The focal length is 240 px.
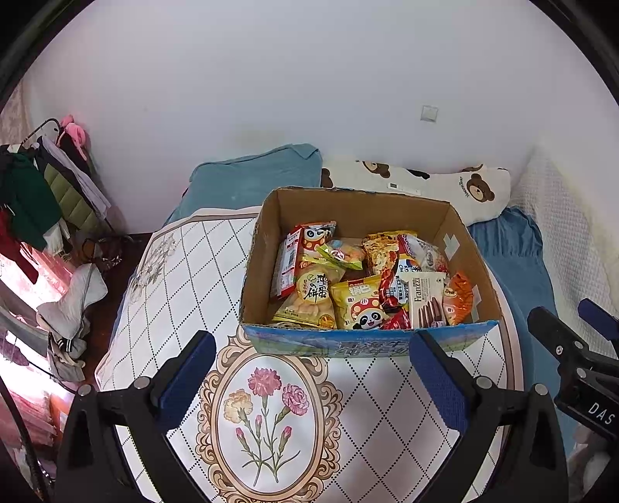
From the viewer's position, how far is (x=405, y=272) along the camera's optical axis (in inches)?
13.04

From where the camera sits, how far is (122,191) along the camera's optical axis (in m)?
1.237

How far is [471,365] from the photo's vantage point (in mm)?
282

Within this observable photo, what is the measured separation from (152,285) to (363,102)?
0.998 metres

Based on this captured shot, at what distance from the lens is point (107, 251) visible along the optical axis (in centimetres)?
143.1

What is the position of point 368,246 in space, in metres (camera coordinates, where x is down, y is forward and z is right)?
(-0.024, 0.398, 0.100)

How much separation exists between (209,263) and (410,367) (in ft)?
1.219

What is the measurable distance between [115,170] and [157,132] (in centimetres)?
50.0

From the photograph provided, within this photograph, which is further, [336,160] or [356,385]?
[336,160]

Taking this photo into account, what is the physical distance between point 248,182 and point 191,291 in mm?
787

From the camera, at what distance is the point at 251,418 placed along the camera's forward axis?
0.263m

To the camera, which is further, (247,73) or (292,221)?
(247,73)

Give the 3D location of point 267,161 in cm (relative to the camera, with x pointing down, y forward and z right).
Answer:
(-46.4, 104.3, -19.9)

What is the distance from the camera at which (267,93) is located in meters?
0.831

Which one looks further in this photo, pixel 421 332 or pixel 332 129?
pixel 332 129

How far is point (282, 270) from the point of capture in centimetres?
36.0

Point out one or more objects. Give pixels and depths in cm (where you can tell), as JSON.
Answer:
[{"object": "yellow panda bag", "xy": [358, 306], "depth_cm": 31.1}, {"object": "orange bag", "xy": [460, 296], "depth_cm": 27.8}, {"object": "clothes rack", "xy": [43, 186]}, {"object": "patterned table", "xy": [163, 286], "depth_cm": 38.2}, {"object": "teal pillow", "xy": [255, 178], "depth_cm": 103.6}, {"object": "open cardboard box", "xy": [360, 209], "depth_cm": 39.6}]

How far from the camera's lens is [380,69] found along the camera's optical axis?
27.60 inches
